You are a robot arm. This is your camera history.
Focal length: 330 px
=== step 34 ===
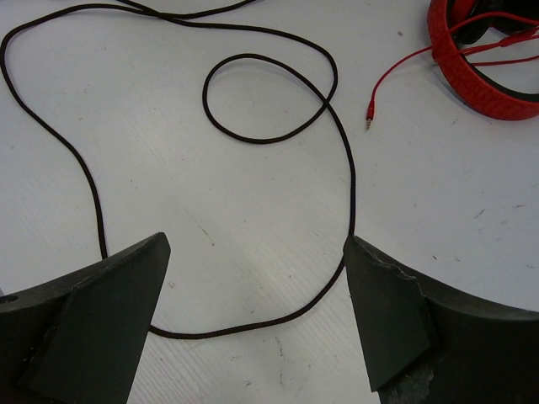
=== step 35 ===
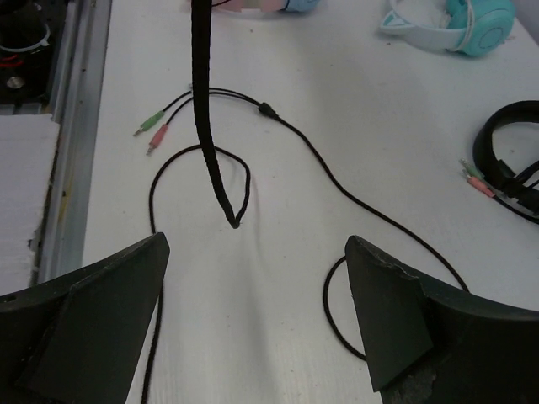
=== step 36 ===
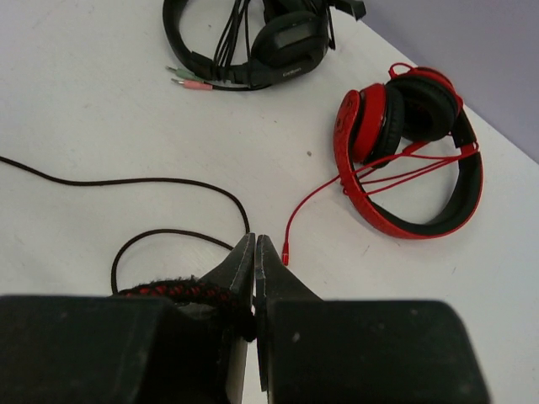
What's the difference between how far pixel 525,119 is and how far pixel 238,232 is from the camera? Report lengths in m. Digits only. 0.068
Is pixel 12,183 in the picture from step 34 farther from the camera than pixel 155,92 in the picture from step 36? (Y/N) N
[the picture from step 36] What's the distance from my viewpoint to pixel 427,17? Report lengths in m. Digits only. 0.405
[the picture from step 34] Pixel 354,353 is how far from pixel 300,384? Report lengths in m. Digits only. 0.050
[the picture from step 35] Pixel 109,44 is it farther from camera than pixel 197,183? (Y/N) Y
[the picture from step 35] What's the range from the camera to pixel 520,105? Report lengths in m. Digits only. 0.426
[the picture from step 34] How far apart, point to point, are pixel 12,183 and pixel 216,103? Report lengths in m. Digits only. 0.204
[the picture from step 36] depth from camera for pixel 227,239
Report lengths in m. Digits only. 0.344
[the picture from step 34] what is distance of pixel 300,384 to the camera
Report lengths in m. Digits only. 0.258
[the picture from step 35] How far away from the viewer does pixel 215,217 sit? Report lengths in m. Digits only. 0.351
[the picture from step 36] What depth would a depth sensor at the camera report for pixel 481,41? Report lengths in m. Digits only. 0.386
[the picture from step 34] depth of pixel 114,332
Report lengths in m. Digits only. 0.098
